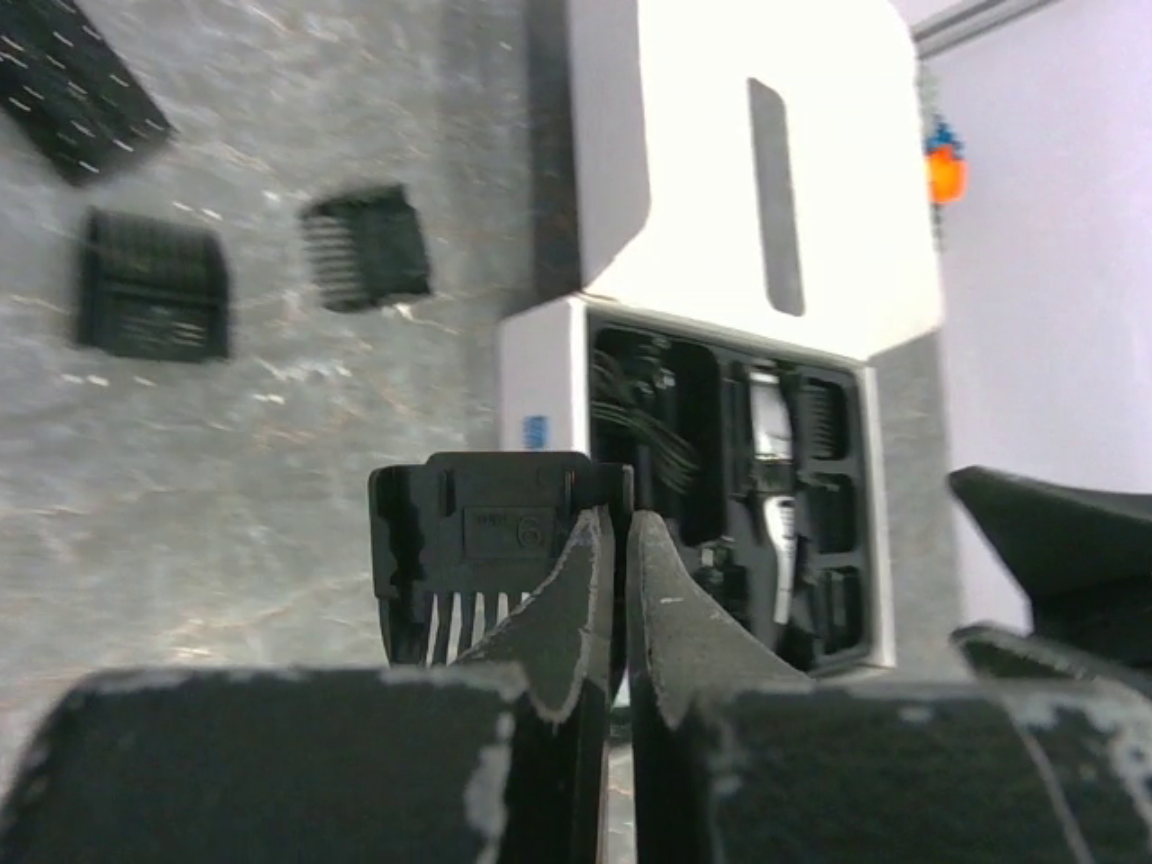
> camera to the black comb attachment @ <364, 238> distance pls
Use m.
It's 0.336 meters away.
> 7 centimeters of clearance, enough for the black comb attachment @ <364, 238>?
yes
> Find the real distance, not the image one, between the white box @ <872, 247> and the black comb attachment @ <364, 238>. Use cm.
About 34.9 centimeters, straight-line.
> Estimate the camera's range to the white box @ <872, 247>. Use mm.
539 millimeters from the camera.
